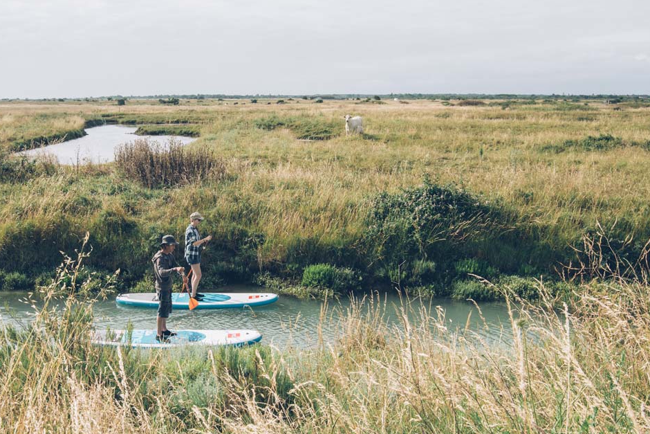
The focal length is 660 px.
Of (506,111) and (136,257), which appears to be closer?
(136,257)

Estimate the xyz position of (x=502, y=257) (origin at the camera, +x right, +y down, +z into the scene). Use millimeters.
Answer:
(4041, 999, 16065)

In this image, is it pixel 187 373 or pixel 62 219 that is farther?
pixel 62 219

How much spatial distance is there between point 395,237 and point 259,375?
29.0ft

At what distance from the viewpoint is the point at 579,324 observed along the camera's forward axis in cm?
550

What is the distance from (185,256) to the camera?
13.7 m

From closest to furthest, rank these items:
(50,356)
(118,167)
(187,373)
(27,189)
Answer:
(50,356)
(187,373)
(27,189)
(118,167)

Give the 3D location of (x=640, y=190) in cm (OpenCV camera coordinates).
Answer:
(827, -63, 1915)

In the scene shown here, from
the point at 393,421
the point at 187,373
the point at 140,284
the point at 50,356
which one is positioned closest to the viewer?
the point at 393,421

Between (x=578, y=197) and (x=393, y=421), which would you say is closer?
(x=393, y=421)

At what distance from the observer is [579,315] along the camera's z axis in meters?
9.45

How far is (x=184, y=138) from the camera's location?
127ft

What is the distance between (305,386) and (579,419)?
13.0 ft

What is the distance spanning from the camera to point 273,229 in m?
16.0

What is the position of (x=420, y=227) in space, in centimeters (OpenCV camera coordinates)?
(218, 28, 1600)

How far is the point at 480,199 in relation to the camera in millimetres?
17079

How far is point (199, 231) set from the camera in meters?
15.9

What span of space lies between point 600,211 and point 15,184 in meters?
15.7

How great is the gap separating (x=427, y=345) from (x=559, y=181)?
14824 mm

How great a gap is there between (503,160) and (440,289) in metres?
11.4

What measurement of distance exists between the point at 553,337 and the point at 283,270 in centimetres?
1182

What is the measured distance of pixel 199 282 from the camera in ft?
44.3

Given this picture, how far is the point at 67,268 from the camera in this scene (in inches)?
566
